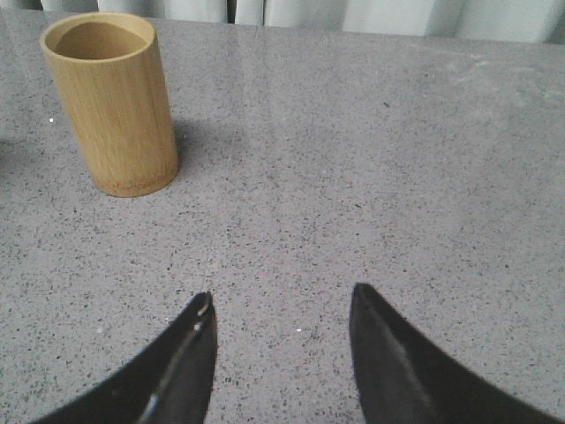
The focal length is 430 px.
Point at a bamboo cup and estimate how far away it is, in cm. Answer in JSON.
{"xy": [115, 101], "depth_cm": 30.7}
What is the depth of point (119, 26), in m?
0.344
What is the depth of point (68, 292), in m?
0.311
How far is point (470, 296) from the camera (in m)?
0.323
